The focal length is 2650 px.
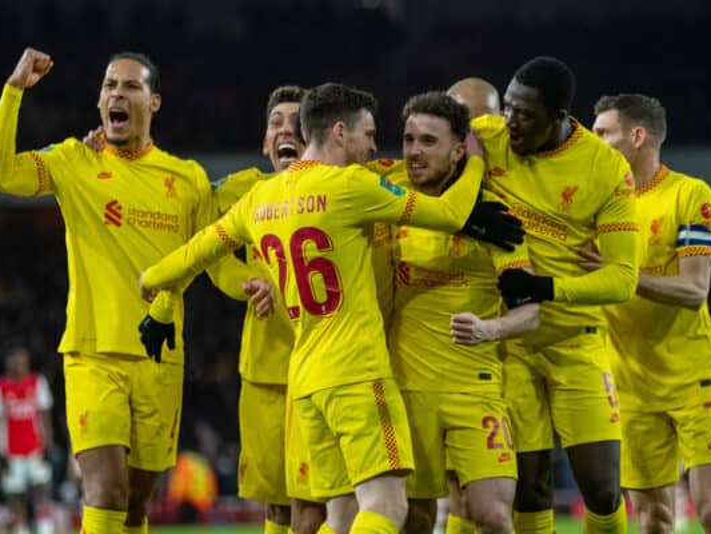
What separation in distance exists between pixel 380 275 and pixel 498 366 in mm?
727

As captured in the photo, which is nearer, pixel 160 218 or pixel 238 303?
pixel 160 218

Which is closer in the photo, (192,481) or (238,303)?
(192,481)

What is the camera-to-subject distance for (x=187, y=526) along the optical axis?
107 ft

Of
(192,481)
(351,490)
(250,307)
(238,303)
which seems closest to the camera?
(351,490)

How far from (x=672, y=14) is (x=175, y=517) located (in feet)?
74.1

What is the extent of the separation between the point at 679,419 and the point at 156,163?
3375mm

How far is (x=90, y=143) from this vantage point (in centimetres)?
1429

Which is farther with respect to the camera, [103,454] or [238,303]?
[238,303]

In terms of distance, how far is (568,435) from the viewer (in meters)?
13.4

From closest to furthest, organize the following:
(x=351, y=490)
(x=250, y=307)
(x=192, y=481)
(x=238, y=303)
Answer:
(x=351, y=490) < (x=250, y=307) < (x=192, y=481) < (x=238, y=303)

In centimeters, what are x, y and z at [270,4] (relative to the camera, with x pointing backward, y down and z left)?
(-5065, -501, 163)

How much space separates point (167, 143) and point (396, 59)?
8290mm

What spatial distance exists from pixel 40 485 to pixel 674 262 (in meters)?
14.7

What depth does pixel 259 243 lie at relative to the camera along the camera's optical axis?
39.5 ft

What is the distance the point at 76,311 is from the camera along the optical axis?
536 inches

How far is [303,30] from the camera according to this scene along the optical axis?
49.1 m

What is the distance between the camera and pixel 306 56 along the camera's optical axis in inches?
1889

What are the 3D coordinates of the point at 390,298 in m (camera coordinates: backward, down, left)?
(-12.99, 0.15, -0.17)

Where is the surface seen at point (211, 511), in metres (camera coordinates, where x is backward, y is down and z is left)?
(-32.98, 3.05, 1.79)

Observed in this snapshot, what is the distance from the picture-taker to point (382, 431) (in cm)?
1146

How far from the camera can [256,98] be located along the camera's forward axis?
45.3 metres

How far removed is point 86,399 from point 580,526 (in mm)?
15857
